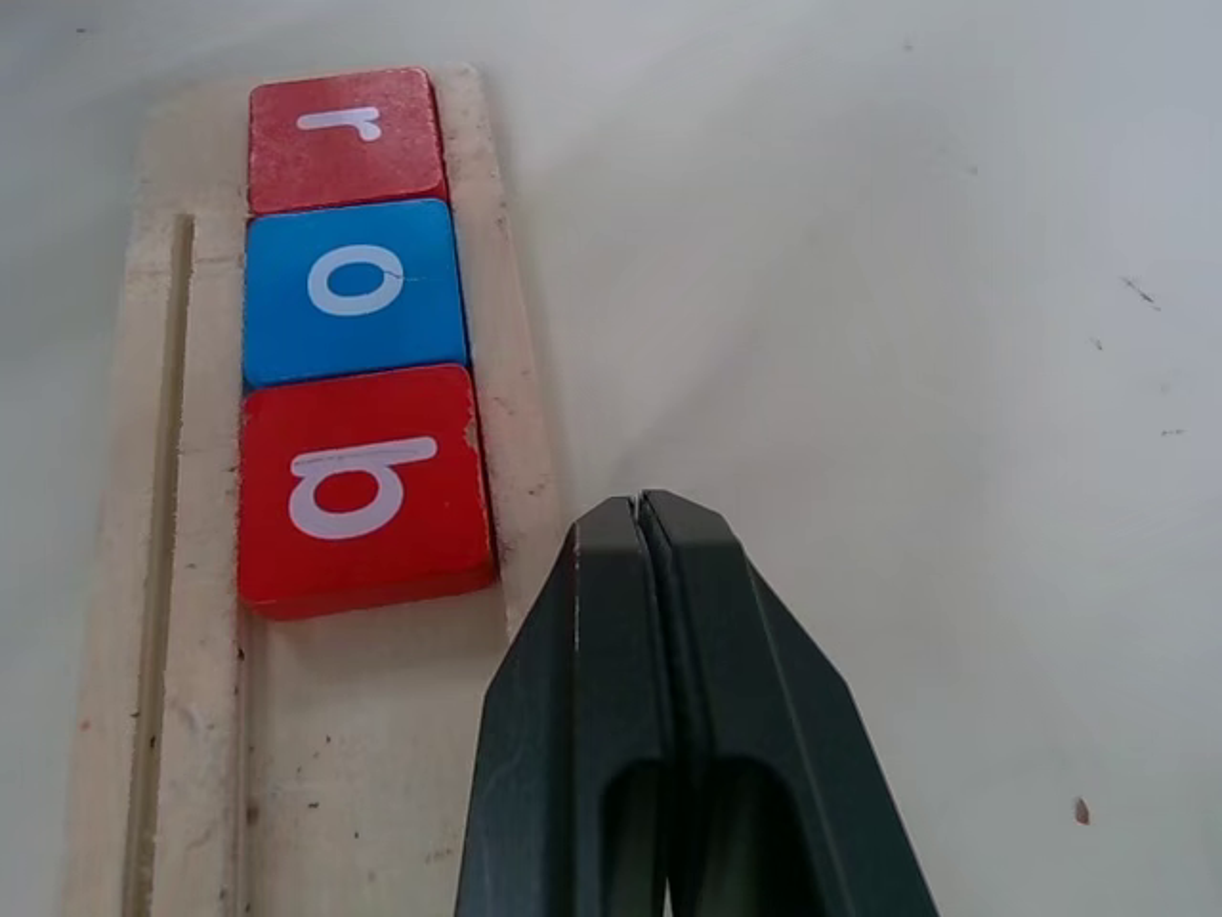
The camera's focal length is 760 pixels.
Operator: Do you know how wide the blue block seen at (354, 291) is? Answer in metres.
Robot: 0.032
